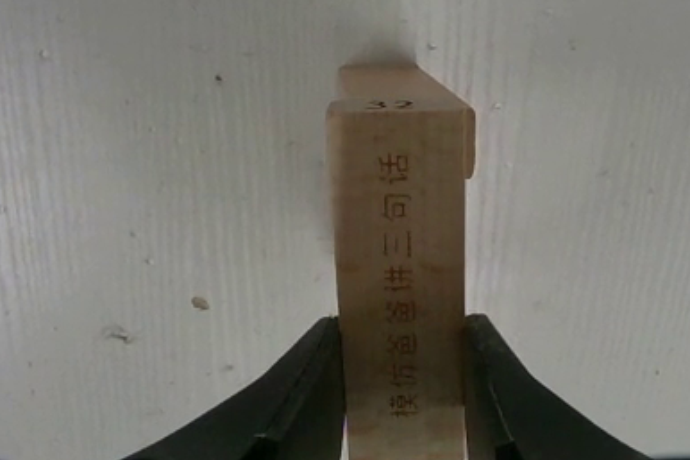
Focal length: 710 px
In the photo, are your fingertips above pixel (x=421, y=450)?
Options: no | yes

yes

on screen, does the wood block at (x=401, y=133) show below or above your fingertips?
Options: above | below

above

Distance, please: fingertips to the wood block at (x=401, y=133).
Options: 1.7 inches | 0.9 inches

1.7 inches

